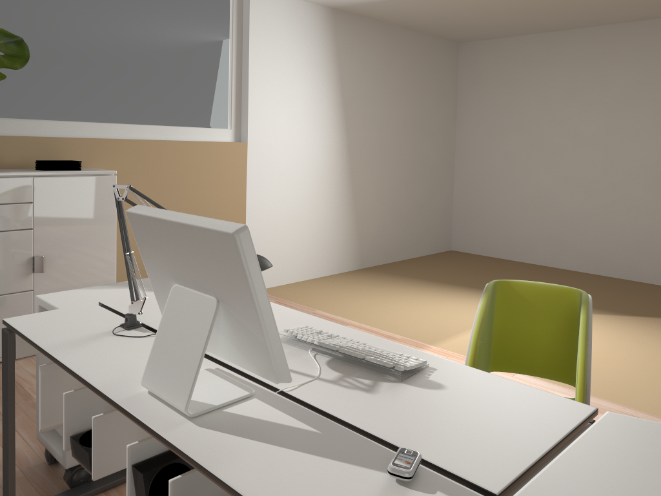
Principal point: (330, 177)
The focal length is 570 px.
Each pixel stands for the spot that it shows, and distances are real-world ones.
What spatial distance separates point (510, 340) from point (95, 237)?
265cm

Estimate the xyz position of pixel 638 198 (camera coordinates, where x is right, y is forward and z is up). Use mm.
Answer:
(3124, 5759, -212)

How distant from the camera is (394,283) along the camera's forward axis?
17.8 ft

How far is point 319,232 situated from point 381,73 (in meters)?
1.85

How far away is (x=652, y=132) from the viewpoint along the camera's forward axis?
5660 mm

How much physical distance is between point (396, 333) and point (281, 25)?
112 inches

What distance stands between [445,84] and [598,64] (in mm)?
1728

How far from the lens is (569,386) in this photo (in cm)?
313

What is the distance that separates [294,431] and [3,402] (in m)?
1.23

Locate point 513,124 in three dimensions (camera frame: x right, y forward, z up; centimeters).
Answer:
(215, 668, 62)

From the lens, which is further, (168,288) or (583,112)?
(583,112)

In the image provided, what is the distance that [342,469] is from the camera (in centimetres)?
105

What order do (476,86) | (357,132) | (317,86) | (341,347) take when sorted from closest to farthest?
(341,347) < (317,86) < (357,132) < (476,86)

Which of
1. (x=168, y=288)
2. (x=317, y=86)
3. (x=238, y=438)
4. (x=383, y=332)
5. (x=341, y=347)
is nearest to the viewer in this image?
(x=238, y=438)

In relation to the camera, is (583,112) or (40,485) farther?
(583,112)

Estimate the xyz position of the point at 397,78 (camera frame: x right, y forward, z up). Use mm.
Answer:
(750, 6318, 1103)

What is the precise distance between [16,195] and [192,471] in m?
2.64

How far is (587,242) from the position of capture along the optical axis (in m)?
6.12

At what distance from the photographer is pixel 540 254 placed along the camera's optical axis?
6488 millimetres

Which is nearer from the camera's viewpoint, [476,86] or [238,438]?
[238,438]

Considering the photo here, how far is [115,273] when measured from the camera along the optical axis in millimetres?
3711

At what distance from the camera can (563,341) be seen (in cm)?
199

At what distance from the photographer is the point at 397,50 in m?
6.28
